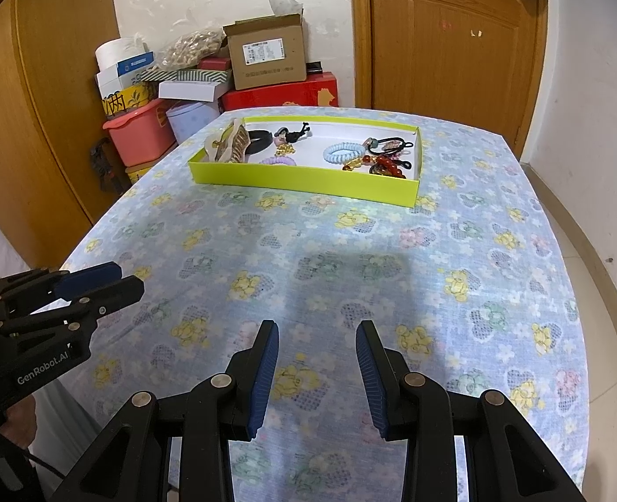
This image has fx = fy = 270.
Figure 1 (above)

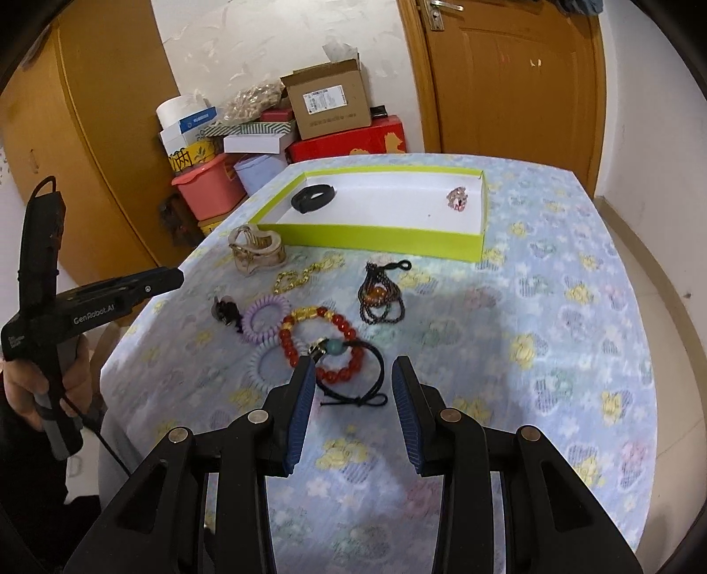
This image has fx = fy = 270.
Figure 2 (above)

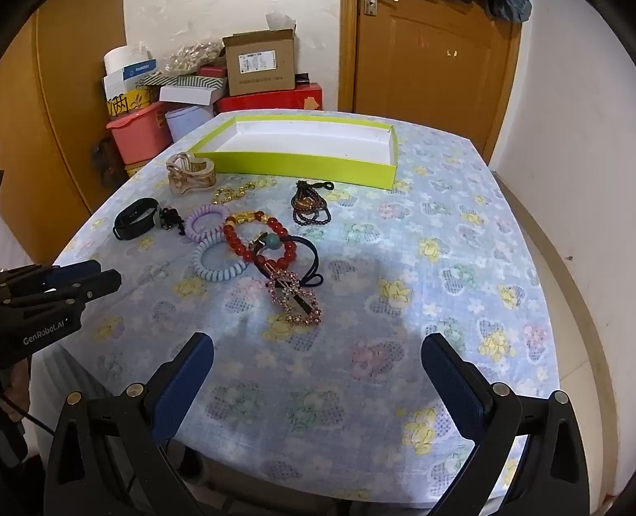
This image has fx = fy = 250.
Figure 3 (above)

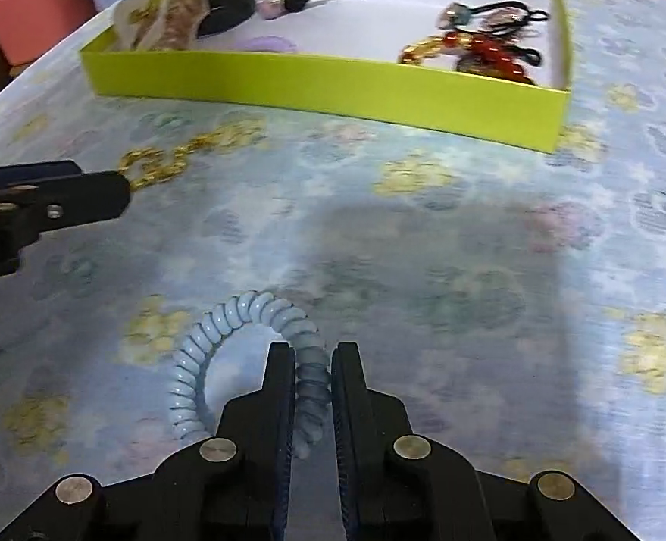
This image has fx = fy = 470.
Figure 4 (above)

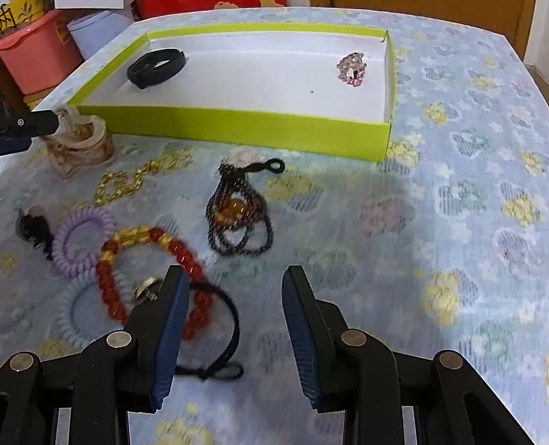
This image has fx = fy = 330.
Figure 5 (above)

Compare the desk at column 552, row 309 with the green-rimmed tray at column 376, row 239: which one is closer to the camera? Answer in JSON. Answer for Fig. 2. {"value": "desk"}
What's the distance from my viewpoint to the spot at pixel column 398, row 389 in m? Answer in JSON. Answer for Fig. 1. {"value_m": 0.07}
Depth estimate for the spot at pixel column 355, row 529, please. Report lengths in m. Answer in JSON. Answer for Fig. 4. {"value_m": 0.07}
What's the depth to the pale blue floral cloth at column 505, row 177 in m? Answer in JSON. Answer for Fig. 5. {"value_m": 0.19}
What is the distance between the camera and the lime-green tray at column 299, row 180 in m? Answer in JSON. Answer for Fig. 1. {"value_m": 0.28}
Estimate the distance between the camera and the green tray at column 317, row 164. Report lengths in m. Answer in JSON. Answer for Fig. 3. {"value_m": 0.28}
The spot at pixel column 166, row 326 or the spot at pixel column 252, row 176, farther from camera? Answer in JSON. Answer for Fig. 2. {"value": "spot at pixel column 252, row 176"}
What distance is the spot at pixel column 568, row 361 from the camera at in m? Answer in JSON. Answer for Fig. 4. {"value_m": 0.13}
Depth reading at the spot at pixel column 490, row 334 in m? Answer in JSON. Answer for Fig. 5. {"value_m": 0.14}
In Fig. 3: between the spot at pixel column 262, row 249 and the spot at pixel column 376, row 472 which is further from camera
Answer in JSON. {"value": "spot at pixel column 262, row 249"}
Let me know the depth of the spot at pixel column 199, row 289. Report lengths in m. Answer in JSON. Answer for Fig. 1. {"value_m": 0.22}
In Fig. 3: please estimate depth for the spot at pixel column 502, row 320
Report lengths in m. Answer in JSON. {"value_m": 0.17}
